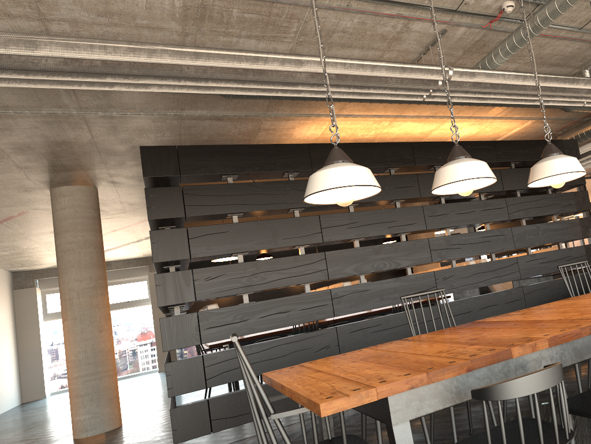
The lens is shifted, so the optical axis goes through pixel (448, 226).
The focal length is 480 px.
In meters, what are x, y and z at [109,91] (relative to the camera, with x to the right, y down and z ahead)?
(-2.80, -1.11, 3.96)

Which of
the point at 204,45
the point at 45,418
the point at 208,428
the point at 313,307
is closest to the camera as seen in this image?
the point at 204,45

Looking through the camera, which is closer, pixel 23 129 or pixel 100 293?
pixel 23 129

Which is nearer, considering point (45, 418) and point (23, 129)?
point (23, 129)

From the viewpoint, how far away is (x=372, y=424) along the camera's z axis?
159 inches

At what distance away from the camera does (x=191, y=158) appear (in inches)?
177

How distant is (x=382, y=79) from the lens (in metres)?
3.83

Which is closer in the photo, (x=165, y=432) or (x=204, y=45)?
(x=204, y=45)

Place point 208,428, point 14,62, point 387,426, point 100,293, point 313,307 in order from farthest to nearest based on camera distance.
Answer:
1. point 100,293
2. point 313,307
3. point 208,428
4. point 14,62
5. point 387,426

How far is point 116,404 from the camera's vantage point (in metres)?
6.05

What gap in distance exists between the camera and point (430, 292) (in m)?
3.46

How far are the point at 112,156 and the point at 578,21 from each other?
5164 millimetres

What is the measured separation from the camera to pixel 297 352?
4.64 metres

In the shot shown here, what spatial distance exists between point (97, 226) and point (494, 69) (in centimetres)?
556

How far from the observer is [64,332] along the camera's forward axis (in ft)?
19.5

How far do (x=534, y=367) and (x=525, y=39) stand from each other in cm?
280

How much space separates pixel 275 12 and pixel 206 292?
252 centimetres

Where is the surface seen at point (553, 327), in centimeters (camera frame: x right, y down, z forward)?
(48, 46, 220)

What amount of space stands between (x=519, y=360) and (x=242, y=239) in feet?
11.5

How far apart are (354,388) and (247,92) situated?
2787 mm

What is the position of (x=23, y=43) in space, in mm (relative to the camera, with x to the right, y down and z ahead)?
(-2279, -984, 2574)

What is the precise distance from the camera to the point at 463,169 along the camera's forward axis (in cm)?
241

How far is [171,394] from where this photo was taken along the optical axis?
4.09 m
